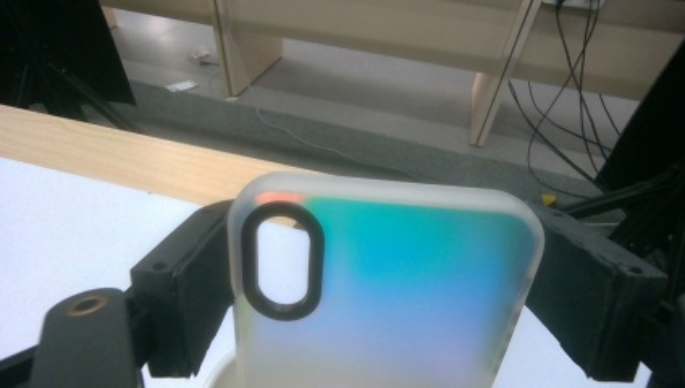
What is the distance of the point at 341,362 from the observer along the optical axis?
3.64 inches

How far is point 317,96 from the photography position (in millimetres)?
1802

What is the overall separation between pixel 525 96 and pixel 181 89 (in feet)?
5.884

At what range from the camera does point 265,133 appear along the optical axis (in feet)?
5.120

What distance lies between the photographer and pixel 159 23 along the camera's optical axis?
237.5 cm

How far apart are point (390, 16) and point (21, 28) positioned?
121.6cm

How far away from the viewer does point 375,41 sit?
4.577ft

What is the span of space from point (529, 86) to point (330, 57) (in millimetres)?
1151

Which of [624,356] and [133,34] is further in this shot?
[133,34]

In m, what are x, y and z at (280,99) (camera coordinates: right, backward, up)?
(-0.310, -1.748, 0.475)

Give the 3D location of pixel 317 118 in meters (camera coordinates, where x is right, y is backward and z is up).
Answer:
(-0.117, -1.642, 0.354)

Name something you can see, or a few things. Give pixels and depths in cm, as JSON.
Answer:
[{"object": "translucent phone case", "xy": [388, 283], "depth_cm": 8.2}]

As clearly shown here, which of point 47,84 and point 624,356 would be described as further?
point 47,84

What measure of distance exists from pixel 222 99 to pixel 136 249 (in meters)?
1.565

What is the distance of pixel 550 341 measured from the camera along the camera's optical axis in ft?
0.791

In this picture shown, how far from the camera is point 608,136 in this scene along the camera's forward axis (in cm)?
161.0

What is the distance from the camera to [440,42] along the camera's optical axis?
133.1 cm
